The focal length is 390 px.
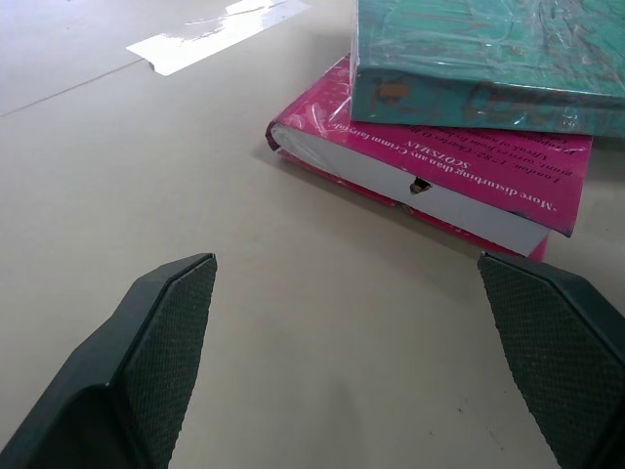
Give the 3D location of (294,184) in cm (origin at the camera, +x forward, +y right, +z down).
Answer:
(20.2, -1.0, -2.7)

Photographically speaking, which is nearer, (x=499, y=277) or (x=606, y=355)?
(x=606, y=355)

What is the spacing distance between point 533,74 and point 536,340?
152mm

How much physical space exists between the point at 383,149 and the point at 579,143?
0.100 meters

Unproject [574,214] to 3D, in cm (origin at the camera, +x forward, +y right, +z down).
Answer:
(15.9, 10.9, -0.9)

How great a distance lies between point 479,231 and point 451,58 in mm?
84

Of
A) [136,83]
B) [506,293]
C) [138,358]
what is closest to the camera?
[138,358]

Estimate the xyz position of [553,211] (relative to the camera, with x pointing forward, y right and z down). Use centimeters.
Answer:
(16.0, 10.0, -1.0)

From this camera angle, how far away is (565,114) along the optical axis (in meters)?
0.180

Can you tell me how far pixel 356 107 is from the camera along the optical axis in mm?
186

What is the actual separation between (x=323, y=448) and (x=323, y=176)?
13.1 centimetres

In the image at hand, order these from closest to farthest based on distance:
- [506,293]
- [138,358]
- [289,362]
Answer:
[138,358] < [506,293] < [289,362]

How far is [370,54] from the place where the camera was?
180 mm

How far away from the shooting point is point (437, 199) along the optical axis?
173 mm

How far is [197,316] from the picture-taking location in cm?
8.6

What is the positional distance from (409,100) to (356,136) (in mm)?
30

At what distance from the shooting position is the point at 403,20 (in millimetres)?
206

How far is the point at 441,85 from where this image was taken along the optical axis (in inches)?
6.86

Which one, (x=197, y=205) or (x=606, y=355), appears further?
(x=197, y=205)

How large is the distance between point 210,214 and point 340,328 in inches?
3.28

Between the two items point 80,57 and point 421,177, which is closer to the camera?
point 421,177

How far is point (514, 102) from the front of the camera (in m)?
0.177

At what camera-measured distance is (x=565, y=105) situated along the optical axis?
6.94 inches
